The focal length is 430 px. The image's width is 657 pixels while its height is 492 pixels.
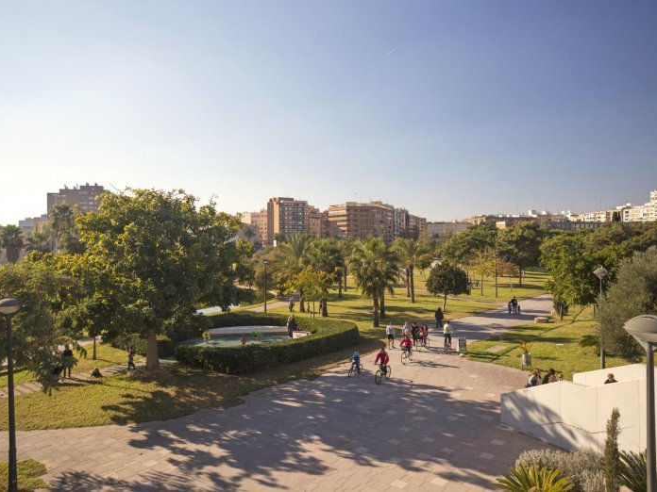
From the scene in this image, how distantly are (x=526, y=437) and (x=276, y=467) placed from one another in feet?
25.7

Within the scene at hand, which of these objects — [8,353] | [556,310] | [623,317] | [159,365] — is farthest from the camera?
[556,310]

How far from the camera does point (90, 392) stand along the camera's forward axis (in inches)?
713

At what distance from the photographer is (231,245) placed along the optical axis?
830 inches

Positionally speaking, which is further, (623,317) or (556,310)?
(556,310)

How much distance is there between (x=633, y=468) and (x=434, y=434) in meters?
5.32

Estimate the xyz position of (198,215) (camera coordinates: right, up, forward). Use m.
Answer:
(-6.23, 1.47, 20.37)

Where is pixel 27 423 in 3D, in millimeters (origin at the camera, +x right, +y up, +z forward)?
(-10644, -6298, 14870)

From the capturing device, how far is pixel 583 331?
29353 mm

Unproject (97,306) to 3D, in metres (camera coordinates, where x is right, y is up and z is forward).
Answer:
(-9.88, -2.61, 18.06)

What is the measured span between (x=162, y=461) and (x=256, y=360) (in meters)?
9.10

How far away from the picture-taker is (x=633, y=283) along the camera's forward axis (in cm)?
1711

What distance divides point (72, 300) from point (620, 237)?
7786cm

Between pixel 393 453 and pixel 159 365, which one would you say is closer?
pixel 393 453

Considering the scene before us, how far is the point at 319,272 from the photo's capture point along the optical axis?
35.2m

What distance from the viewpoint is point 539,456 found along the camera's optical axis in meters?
10.6

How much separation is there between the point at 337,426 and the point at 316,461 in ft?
8.15

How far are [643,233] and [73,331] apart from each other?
8457 cm

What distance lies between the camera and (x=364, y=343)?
27.8 metres

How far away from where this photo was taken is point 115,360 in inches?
936

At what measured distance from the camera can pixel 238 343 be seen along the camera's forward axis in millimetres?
29526

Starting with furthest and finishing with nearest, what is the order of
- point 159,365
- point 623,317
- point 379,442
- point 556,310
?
point 556,310 → point 159,365 → point 623,317 → point 379,442

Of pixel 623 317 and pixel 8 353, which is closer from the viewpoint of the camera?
pixel 8 353
